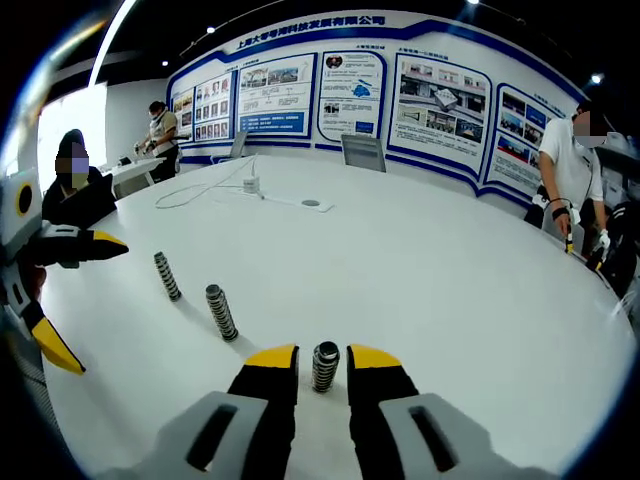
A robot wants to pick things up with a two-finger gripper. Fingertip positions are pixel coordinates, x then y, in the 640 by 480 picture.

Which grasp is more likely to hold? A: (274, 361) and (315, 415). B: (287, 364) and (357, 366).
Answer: B

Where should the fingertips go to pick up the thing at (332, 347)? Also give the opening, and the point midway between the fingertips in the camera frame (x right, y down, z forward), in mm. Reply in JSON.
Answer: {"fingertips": [[294, 368], [350, 371]], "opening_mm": 37, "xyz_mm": [-1, 81, 121]}

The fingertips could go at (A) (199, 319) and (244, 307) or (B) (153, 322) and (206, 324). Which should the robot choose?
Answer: A

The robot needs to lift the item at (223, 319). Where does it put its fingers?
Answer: [[202, 322], [241, 308]]

